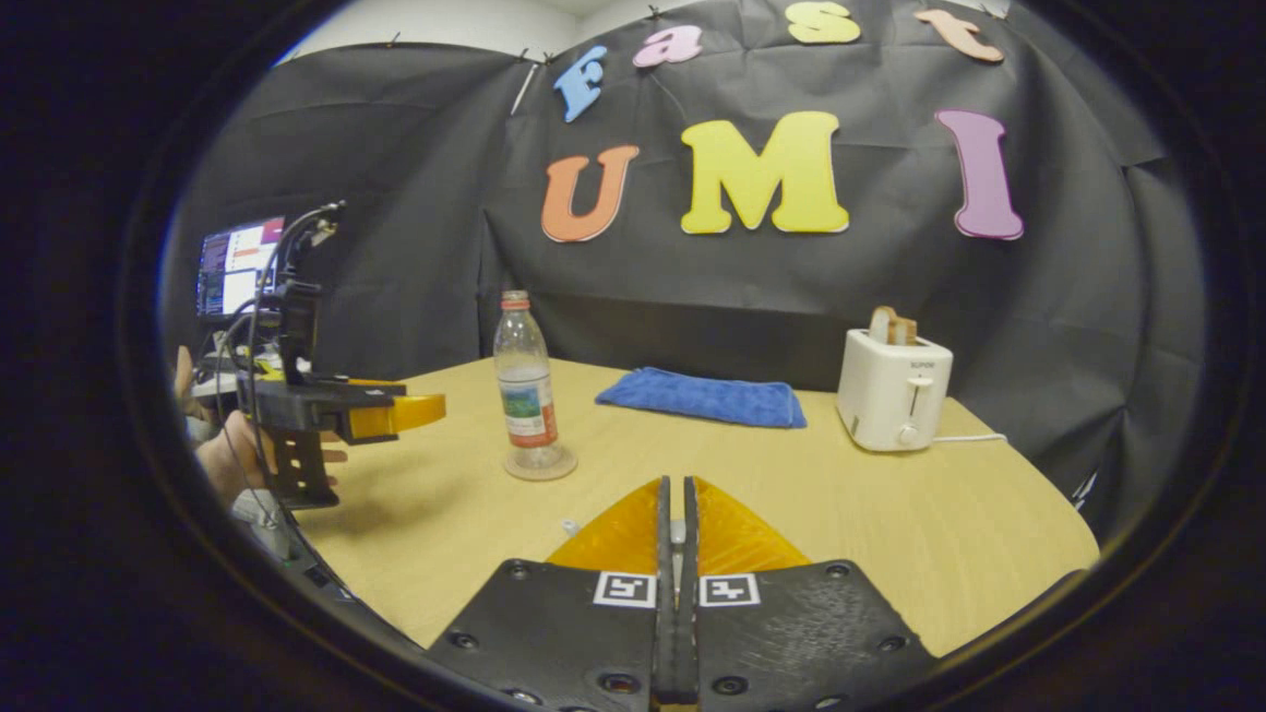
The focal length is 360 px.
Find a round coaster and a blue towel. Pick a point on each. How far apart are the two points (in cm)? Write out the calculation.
Round coaster: at (527, 473), depth ≈ 37.1 cm
Blue towel: at (736, 402), depth ≈ 61.9 cm
Gap across the image ≈ 28.5 cm
Depth gap = 61.9 - 37.1 = 24.8 cm
Straight-line distance = √(gap across the image² + depth gap²) = √(28.5² + 24.8²) = 37.8 cm
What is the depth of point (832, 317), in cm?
65.5
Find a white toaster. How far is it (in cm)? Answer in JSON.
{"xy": [895, 377], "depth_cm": 40.0}
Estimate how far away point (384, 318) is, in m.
0.94
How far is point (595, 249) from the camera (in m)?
0.92
